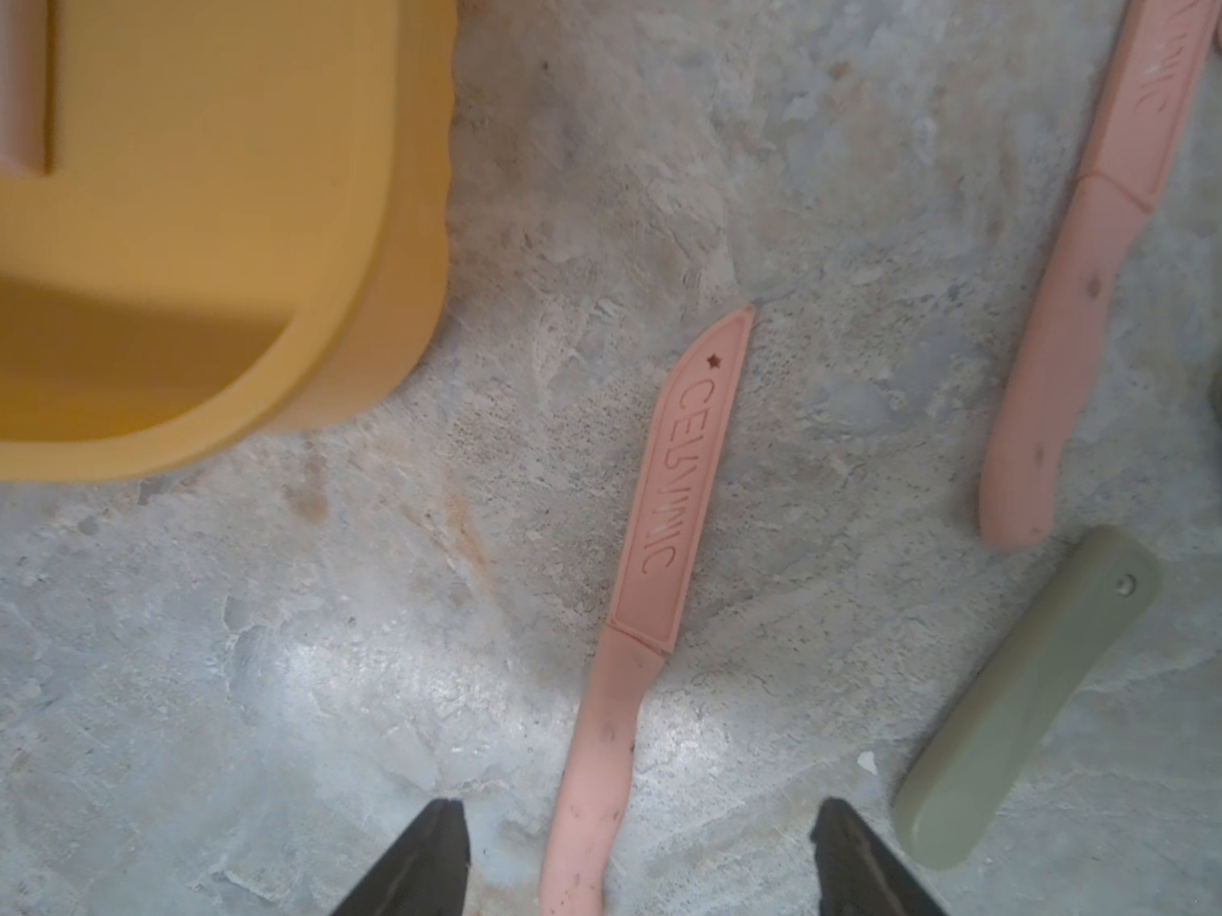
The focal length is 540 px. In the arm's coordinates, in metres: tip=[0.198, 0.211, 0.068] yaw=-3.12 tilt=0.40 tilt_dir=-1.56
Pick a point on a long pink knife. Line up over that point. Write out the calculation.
Long pink knife: at (643, 587)
Going straight down, the gripper lands at: (640, 690)
Error right in the picture ≈ 0.001 m
Error up in the picture ≈ 0.027 m
Picture right, in the arm's axes = (cos(yaw), sin(yaw)) = (cos(-3.12), sin(-3.12)) = (-1.000, -0.022)
Picture up, in the arm's axes = (-sin(yaw), cos(yaw)) = (0.022, -1.000)
Move = error right × picture right + error up × picture up = 0.001 × (-1.000, -0.022) + 0.027 × (0.022, -1.000) = (0.000, -0.027) m
Target = tip + move = (0.198, 0.211) + (0.000, -0.027) = (0.198, 0.184) m
Length of the move = √(0.000² + (-0.027)²) = 0.027 m
Lined up before moving (within 0.02 m)? 0.027 ≥ 0.02, so no
